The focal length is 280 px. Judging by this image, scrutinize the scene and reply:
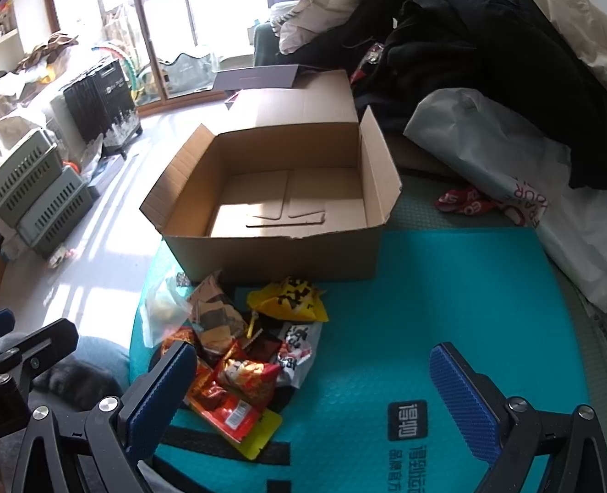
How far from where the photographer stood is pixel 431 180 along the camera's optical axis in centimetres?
43.9

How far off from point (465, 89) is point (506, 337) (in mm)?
331

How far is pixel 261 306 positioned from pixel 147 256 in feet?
2.831

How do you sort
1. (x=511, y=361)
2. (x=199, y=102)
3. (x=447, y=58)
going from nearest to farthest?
1. (x=511, y=361)
2. (x=447, y=58)
3. (x=199, y=102)

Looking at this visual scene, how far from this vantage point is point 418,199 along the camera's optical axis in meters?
0.411

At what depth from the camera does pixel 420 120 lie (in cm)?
36.2

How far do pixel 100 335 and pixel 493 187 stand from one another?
3.663 feet

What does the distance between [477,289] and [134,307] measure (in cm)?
93.6

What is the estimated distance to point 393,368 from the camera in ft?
0.802

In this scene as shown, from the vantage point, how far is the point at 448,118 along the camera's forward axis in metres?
0.328

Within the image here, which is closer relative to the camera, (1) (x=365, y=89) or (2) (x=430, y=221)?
(2) (x=430, y=221)

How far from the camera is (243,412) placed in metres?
0.220

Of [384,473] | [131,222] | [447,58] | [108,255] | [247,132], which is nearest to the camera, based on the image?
[384,473]

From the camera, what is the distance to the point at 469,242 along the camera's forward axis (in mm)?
329

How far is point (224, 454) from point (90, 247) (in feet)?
3.952

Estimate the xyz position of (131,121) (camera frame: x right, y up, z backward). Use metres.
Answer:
(-1.165, 0.854, -1.514)

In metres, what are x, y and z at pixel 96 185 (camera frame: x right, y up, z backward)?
(-1.139, 0.350, -1.222)

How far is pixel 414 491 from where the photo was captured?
167 millimetres

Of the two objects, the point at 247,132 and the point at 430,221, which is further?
the point at 247,132

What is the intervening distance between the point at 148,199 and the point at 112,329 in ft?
2.428

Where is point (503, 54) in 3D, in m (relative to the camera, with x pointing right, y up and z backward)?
(0.250, 0.252, -0.229)

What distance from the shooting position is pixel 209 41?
2195mm

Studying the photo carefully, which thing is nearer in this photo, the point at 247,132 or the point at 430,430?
the point at 430,430
